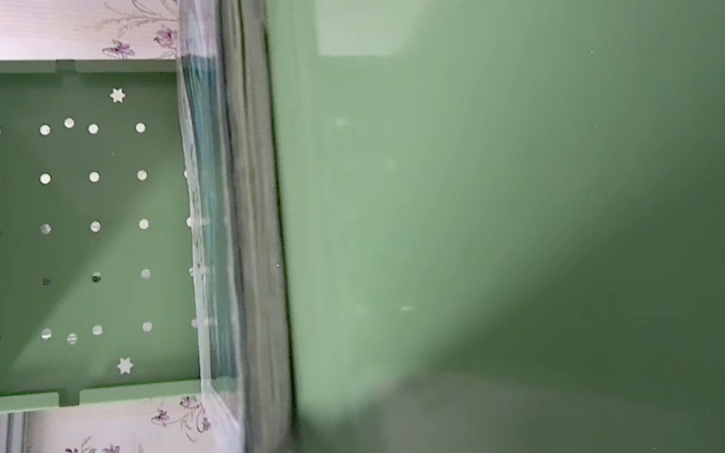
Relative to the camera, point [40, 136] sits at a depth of 13.5 inches.
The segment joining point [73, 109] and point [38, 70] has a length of 1.2 inches.
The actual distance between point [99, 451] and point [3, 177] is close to 22.9 inches.
